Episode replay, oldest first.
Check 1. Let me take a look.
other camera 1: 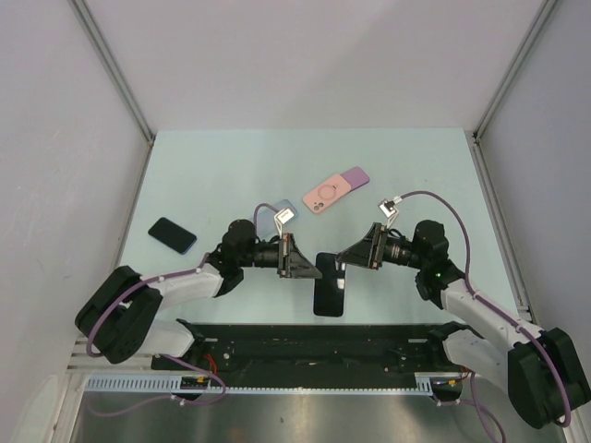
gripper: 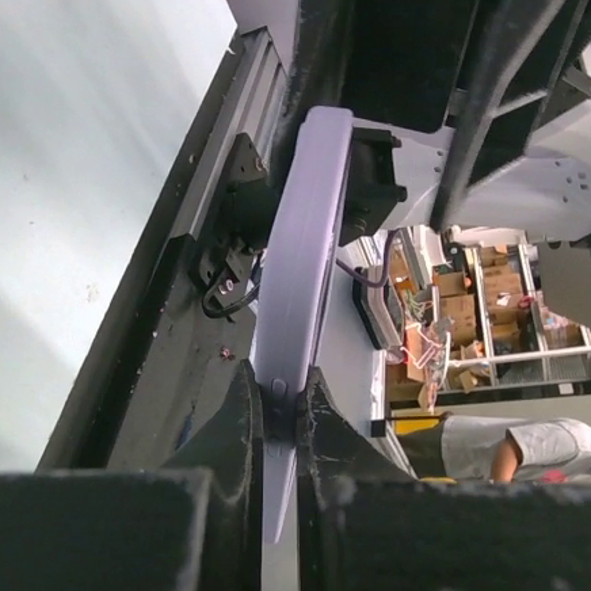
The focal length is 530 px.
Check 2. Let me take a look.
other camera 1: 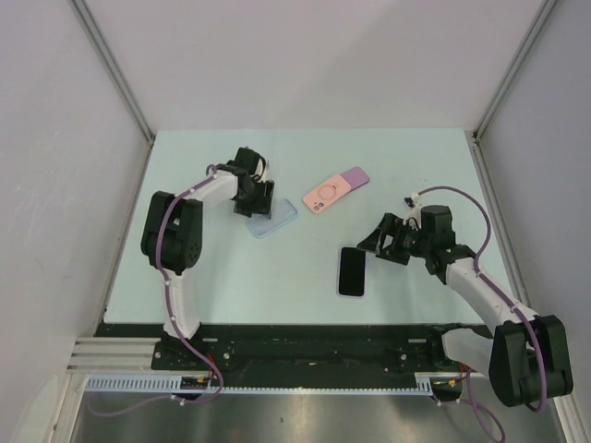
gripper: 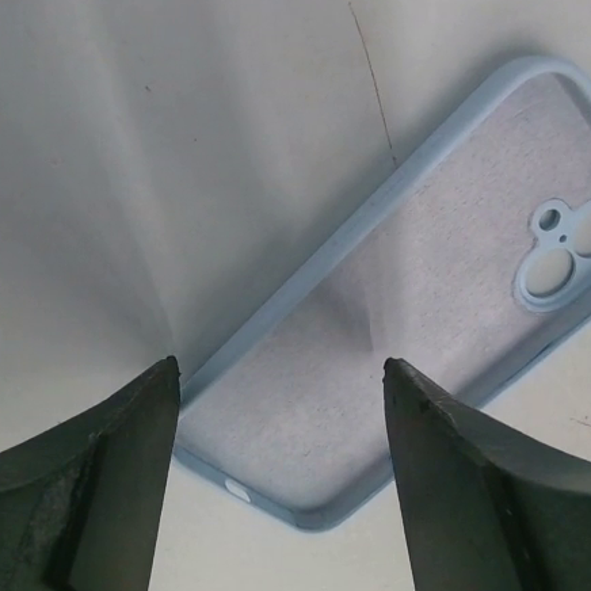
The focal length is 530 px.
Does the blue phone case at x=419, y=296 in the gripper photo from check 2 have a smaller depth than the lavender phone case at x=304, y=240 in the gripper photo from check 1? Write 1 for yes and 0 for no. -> 0
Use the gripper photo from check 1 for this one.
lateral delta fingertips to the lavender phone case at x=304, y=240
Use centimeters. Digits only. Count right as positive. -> 0.5
